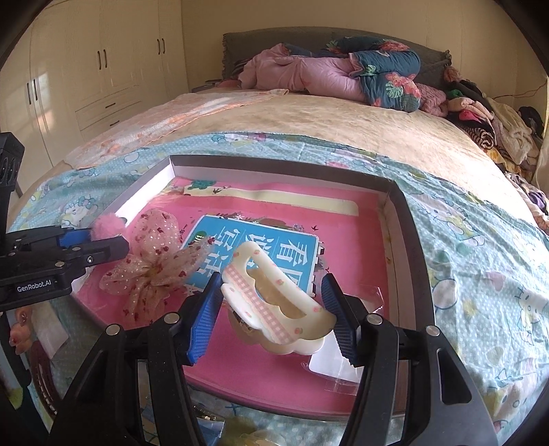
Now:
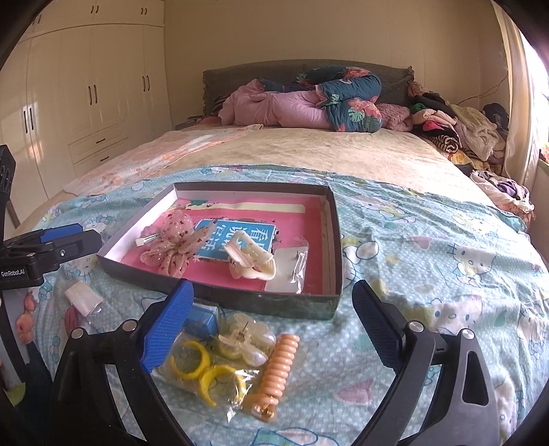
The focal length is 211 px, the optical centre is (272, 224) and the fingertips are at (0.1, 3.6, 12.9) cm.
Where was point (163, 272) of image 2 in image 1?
[127, 318]
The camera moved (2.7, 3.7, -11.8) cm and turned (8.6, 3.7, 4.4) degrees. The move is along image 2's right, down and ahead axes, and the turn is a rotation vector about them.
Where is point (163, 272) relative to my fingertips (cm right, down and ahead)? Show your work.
Match in image 1: (127, 318)
Lens distortion: too large to triangulate
Depth ~ 21.1 cm
Right of the camera ~ -12.4 cm
Down from the camera ~ 5.3 cm
From the fingertips = (right, down, depth) - fingertips = (-12.4, 5.3, 21.1) - (0.1, 3.6, 12.9) = (-12.5, 1.7, 8.2) cm
Would closing now pinch that exact spot? no
